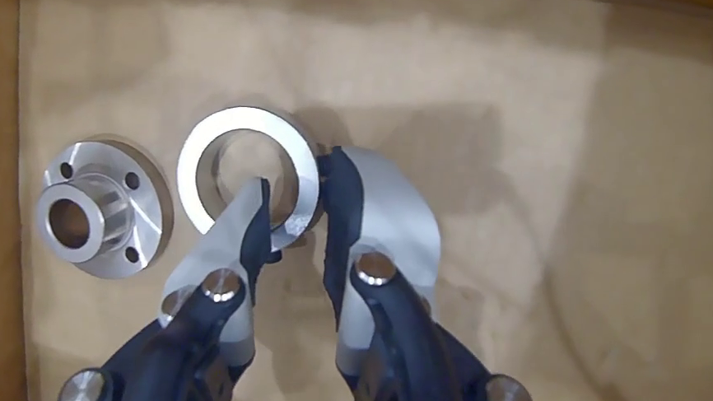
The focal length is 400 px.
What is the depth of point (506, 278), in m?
0.129
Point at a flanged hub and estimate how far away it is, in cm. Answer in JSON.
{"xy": [105, 204], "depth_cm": 14.1}
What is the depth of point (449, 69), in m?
0.121
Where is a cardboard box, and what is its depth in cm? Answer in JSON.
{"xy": [533, 135], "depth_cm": 11.9}
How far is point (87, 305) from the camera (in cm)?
17.4
